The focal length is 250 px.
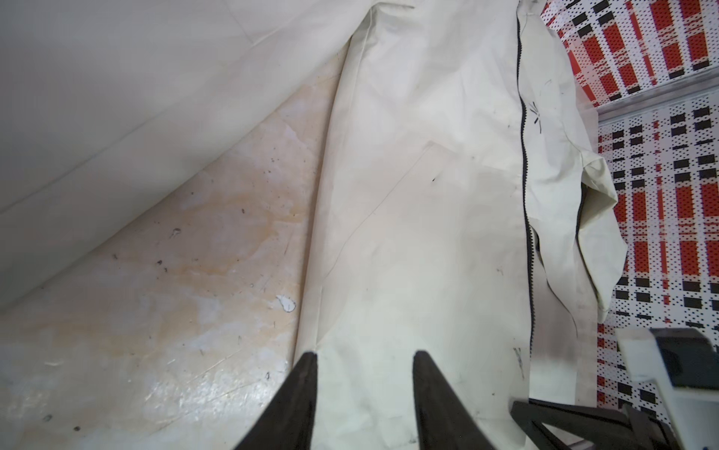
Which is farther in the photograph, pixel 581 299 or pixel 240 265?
pixel 581 299

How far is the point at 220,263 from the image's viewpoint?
16.1 cm

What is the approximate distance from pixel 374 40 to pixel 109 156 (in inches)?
8.21

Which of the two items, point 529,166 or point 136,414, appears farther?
point 529,166

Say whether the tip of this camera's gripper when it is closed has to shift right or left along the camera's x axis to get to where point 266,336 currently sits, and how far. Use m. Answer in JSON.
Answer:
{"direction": "left", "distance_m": 0.067}

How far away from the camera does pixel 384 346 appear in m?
0.210

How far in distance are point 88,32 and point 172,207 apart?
0.300 feet

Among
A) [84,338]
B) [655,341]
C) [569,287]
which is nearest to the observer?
[84,338]

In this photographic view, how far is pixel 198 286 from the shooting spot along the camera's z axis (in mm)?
154

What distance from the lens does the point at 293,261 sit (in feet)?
0.613

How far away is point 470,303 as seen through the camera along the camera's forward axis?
0.860 ft

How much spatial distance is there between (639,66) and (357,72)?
2.492ft

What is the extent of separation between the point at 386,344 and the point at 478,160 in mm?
213

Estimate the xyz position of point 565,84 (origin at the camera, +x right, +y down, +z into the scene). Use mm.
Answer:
(340, -217, 423)

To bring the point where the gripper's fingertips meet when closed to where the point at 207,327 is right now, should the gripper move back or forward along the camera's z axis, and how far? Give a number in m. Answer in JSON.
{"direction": "forward", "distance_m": 0.060}

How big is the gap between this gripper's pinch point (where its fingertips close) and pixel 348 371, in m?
0.119

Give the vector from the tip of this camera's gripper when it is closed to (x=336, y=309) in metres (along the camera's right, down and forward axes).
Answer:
(-0.021, 0.013, 0.102)

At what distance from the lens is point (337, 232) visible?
20.2 cm

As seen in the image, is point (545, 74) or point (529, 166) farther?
point (545, 74)

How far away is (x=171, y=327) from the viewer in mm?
146

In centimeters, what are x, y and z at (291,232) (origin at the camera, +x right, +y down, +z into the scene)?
(-5.3, 0.7, 18.7)

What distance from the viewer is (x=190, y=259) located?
0.153 metres

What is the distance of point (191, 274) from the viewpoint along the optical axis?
0.153 meters

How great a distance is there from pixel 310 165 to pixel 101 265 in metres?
0.132

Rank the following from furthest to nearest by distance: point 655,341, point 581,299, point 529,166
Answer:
1. point 581,299
2. point 529,166
3. point 655,341

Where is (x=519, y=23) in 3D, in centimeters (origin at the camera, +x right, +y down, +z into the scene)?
(22.1, -26.3, 35.6)

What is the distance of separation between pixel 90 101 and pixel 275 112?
96 millimetres
